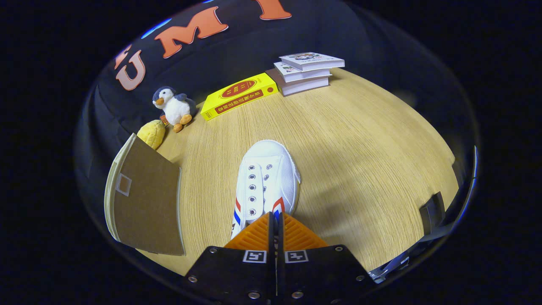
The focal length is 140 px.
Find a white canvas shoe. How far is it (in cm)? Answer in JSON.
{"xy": [267, 182], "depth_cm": 16.7}
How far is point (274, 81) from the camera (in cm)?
39.9
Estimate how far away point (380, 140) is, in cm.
19.6
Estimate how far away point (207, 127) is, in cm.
40.5
